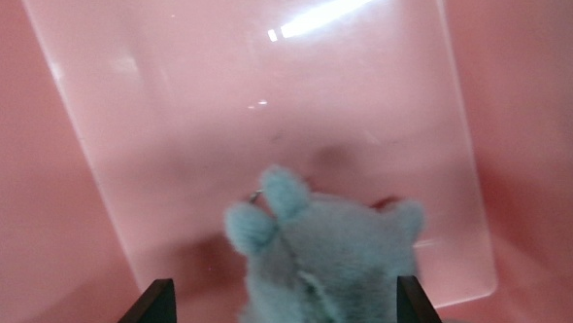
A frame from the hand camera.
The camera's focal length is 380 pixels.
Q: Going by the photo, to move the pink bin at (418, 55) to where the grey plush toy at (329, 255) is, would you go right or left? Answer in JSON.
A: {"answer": "left"}
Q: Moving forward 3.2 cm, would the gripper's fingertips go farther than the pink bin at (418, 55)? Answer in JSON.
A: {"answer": false}
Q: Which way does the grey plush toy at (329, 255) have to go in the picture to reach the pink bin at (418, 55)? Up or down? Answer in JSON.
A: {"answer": "up"}
